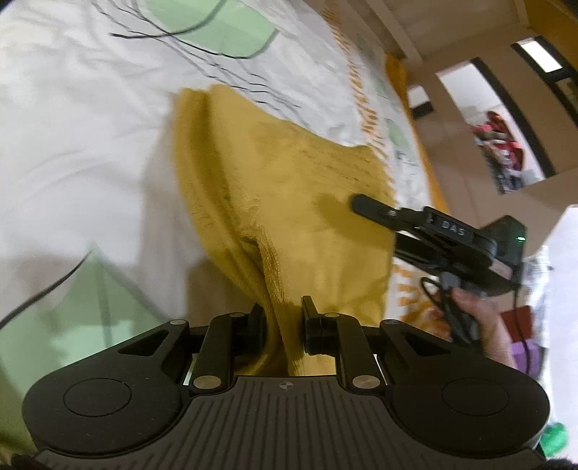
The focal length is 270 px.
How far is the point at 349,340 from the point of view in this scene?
0.082m

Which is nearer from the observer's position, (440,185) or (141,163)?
(141,163)

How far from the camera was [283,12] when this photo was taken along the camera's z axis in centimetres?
38.7

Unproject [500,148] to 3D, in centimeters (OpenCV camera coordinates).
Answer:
(115.4, -50.3, 103.8)

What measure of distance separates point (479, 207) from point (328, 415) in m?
0.965

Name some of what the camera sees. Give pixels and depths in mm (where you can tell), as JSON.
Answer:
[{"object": "white printed bedsheet", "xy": [90, 126], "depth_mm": 116}, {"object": "mustard-yellow knitted garment", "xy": [289, 188]}]

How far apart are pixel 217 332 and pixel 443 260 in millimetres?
196

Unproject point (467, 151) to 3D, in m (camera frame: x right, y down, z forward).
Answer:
(0.677, -0.336, 0.793)

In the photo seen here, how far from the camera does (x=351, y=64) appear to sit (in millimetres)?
590

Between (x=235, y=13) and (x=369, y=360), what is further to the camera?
(x=235, y=13)

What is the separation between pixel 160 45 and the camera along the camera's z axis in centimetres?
17.3

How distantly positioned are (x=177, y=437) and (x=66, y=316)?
3.49 inches

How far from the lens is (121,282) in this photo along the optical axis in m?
0.112

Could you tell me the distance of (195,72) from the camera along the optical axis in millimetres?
196

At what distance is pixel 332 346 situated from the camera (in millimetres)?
103

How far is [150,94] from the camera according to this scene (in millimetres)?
154

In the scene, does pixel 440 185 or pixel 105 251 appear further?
pixel 440 185

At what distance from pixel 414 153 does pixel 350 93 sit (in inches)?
13.39
